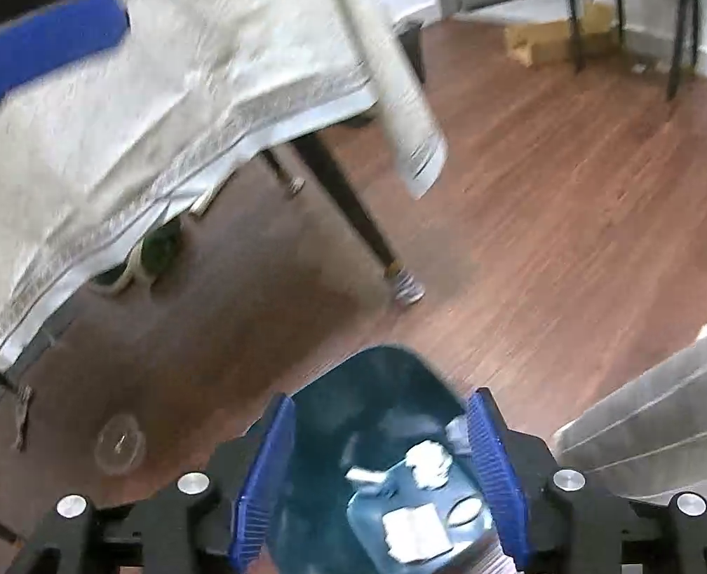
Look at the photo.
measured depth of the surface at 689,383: 0.178 m.
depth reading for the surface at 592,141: 0.951 m.
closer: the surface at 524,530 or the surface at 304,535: The surface at 524,530.
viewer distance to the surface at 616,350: 0.614 m.
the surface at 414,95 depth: 0.462 m.
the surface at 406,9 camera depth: 1.794 m.
